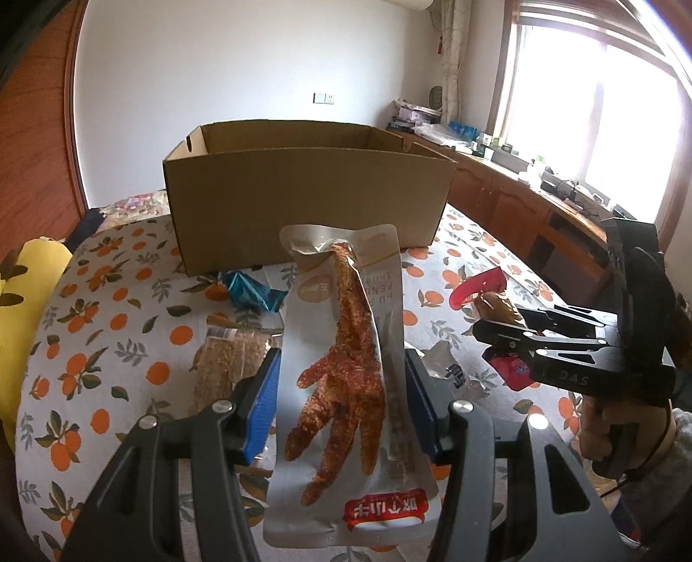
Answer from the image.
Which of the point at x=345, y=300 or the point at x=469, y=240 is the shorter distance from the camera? point at x=345, y=300
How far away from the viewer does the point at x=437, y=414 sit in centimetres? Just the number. 7.4
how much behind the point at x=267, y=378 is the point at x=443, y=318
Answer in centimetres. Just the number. 14.7
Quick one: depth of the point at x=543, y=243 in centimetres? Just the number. 108.7
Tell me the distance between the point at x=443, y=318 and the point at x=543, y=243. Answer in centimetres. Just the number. 128.8
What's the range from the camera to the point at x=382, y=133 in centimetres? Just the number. 39.0
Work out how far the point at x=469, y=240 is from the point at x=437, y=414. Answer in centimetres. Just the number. 37.2
